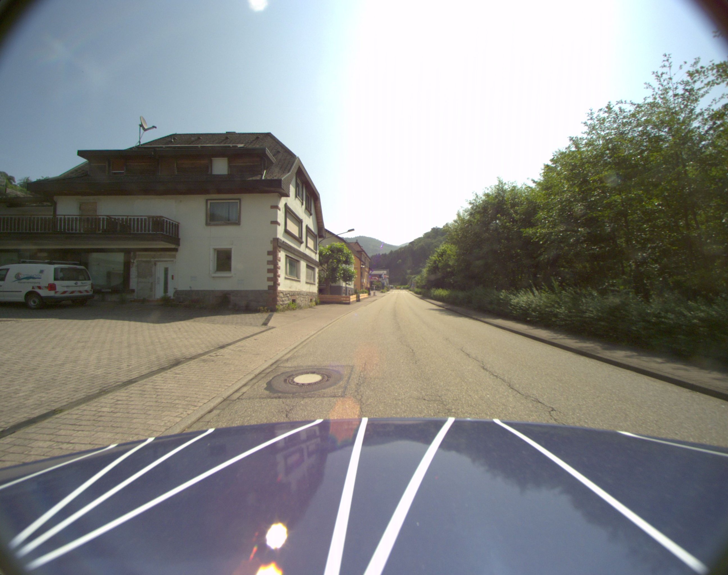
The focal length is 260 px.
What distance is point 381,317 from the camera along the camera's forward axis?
15.8 metres

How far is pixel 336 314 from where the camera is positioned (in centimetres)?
1646

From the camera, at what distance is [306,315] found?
15019mm

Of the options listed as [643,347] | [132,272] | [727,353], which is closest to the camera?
[727,353]

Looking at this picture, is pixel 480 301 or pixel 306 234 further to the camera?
pixel 306 234

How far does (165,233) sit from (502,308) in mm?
18372

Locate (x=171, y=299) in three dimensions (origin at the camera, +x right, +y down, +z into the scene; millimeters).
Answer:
(-10403, 503, 13739)

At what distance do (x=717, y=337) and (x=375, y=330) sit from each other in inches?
329

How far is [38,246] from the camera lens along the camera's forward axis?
13281 mm

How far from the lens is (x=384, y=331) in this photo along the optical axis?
10499mm

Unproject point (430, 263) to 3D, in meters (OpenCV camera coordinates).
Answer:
(11.73, -4.76, 45.71)

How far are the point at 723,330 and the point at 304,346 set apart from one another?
9.11 metres

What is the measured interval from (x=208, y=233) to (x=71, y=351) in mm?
9399

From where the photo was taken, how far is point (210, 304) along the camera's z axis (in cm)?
1362

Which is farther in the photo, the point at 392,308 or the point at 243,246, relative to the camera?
the point at 392,308

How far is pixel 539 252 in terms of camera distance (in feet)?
46.4

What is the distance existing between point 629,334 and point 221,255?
1916 cm

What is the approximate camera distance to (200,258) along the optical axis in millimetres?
13771

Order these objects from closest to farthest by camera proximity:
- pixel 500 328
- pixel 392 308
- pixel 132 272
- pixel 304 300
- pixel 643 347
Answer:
1. pixel 643 347
2. pixel 500 328
3. pixel 132 272
4. pixel 304 300
5. pixel 392 308

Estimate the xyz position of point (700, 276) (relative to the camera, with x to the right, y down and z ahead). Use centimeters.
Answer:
(1153, -47, 881)

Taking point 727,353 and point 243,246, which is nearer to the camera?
point 727,353

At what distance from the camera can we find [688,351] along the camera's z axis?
520 centimetres

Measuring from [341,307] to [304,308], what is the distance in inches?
176
